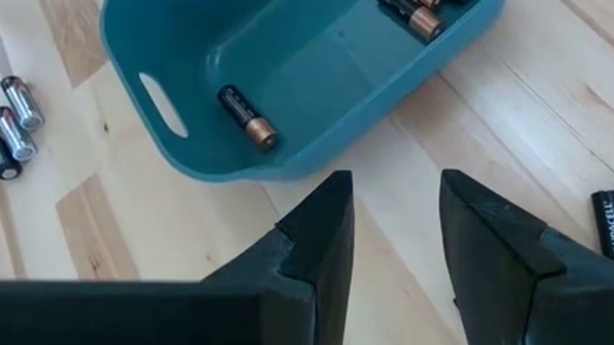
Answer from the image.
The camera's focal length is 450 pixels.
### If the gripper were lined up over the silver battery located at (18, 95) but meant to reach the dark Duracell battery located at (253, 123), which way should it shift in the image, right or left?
Right

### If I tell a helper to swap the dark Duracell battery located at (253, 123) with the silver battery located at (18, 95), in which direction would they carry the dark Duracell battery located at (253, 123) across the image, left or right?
Left

